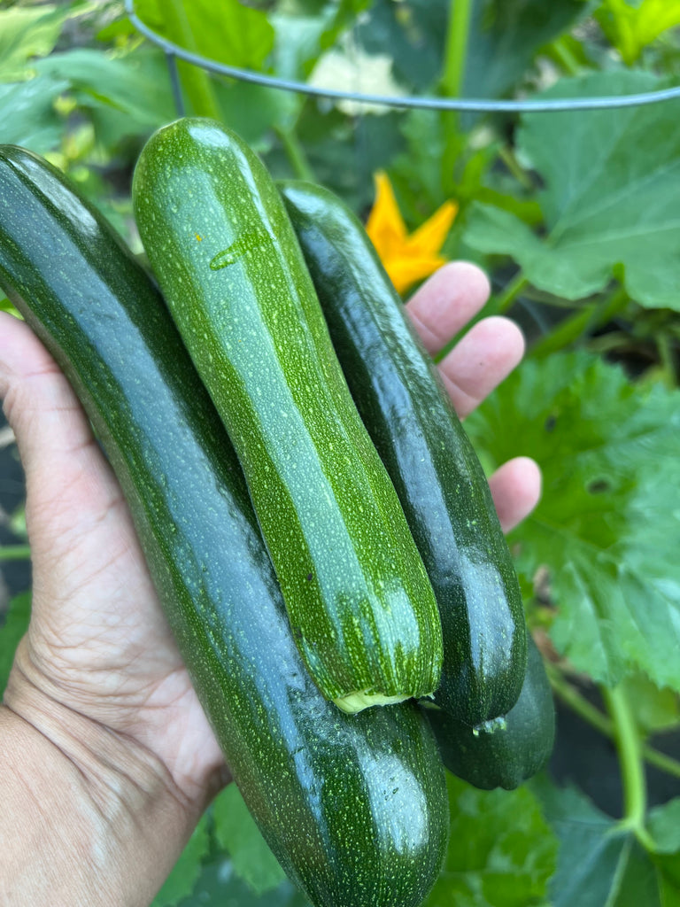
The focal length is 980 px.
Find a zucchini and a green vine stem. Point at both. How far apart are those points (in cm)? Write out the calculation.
Zucchini: pixel (287, 417), depth: about 29.1 cm
Green vine stem: pixel (629, 763), depth: about 42.3 cm
Difference across the image: about 20.1 cm
Depth difference = 42.3 - 29.1 = 13.2 cm
Distance = sqrt(difference across the image^2 + depth difference^2) = sqrt(20.1^2 + 13.2^2) = 24.0 cm
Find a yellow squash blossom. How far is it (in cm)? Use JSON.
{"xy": [404, 244], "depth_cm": 44.2}
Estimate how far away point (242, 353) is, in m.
0.296
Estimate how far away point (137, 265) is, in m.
0.334
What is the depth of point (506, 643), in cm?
29.3
